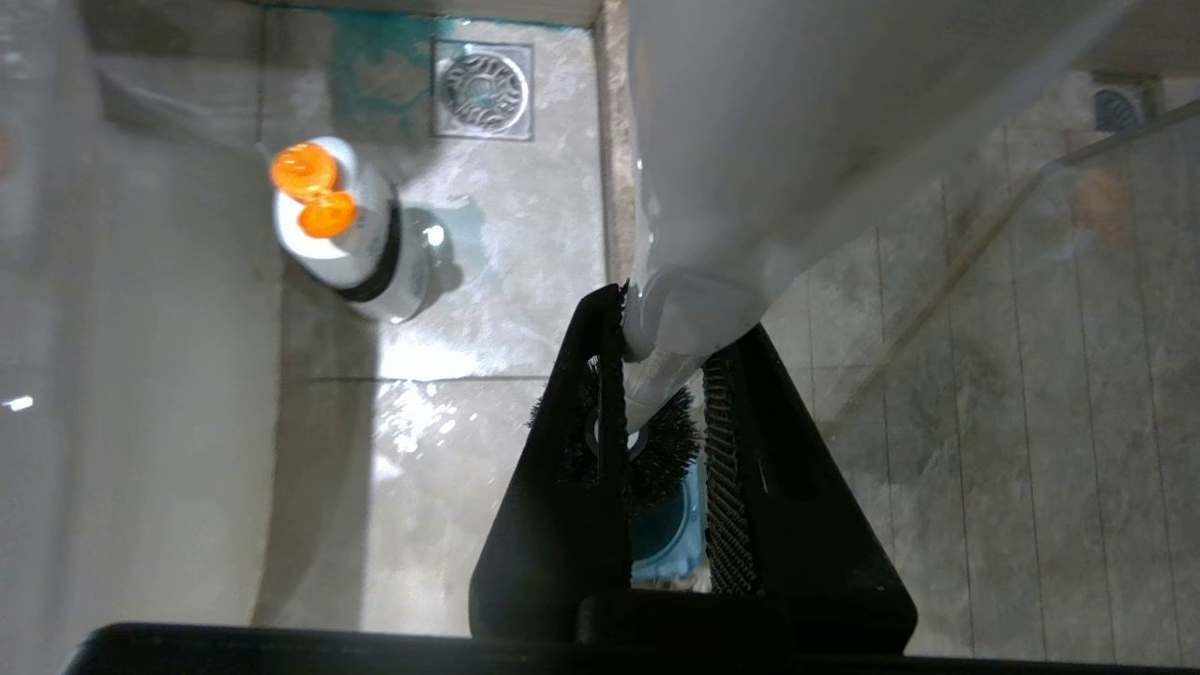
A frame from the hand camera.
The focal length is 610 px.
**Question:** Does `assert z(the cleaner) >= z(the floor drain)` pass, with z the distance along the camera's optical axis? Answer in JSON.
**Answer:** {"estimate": "no"}

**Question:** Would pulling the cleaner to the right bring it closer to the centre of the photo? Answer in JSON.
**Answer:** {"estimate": "yes"}

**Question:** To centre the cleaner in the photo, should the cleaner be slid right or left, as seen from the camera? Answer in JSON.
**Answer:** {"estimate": "right"}

